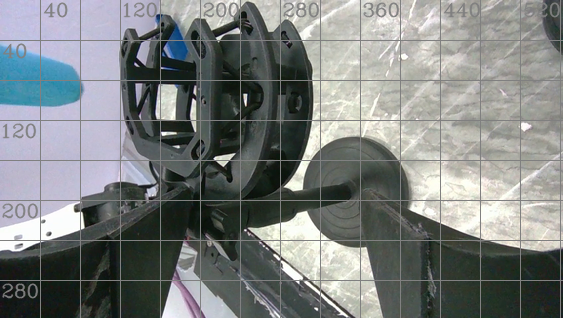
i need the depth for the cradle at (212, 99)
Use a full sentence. The camera sees the cradle at (212, 99) at a depth of 101 mm.
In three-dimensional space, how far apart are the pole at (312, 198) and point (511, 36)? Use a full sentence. Measured point to point, the pole at (312, 198) and point (511, 36) are 193 mm apart.
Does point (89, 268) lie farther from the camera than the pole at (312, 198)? No
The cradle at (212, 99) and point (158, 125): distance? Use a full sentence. The cradle at (212, 99) and point (158, 125) are 74 mm apart.
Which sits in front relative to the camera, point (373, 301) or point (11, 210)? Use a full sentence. Of point (373, 301) and point (11, 210), the camera is closer to point (373, 301).
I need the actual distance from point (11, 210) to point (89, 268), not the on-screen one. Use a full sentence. Point (89, 268) lies at a distance from point (11, 210) of about 673 mm.
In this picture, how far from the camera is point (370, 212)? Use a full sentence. Point (370, 212) sits 128 mm from the camera.
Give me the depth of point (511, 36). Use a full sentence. From the lens, point (511, 36) is about 214 mm away.
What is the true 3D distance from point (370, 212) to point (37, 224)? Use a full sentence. Point (37, 224) lies at a distance from point (370, 212) of about 397 mm.
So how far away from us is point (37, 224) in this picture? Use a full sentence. Point (37, 224) sits 337 mm from the camera.
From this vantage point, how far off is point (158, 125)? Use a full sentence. Point (158, 125) is at a depth of 159 mm.
